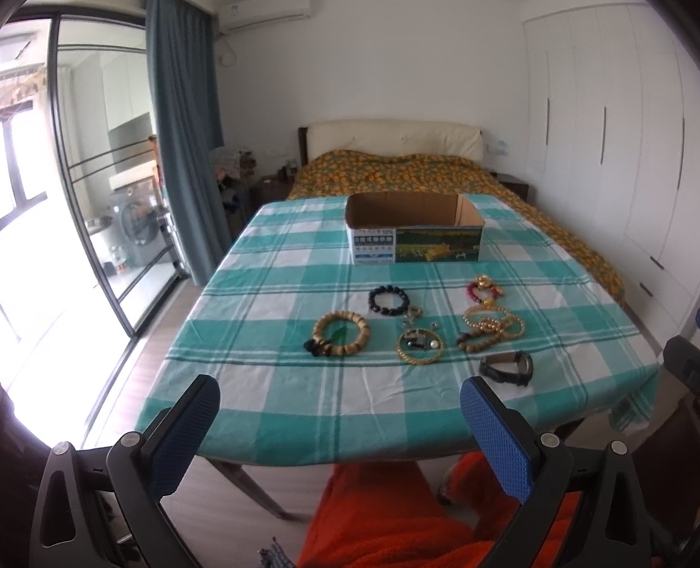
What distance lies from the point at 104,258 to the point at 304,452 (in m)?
3.117

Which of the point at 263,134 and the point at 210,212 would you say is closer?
the point at 210,212

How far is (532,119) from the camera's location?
2.193m

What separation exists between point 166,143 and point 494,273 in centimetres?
195.4

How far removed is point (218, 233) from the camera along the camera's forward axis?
2.033 metres

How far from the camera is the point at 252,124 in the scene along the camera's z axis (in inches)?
93.96

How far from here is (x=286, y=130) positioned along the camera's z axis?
244.0cm

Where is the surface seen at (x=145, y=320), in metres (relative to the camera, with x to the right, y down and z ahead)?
(-1.395, 0.239, 1.602)

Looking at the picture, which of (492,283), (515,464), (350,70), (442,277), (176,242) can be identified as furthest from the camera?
(350,70)

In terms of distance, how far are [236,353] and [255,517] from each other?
2.583 feet

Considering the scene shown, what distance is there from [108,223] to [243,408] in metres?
2.904

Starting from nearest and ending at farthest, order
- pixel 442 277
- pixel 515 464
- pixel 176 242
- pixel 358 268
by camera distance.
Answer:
pixel 515 464, pixel 442 277, pixel 358 268, pixel 176 242

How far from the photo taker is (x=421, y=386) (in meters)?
0.335

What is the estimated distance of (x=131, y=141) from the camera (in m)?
1.888

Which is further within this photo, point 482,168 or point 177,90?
point 482,168

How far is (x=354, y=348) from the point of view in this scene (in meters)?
0.387

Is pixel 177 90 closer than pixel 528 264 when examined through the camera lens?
No

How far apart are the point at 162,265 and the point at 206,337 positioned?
2.017m

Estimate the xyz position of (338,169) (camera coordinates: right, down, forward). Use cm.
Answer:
(-8.5, -93.8, 222.6)

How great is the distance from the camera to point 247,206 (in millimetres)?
2528

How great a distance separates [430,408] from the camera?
1.006ft

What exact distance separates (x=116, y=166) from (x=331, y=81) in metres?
2.202

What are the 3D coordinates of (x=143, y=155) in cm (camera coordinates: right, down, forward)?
(-179.0, -116.3, 186.8)
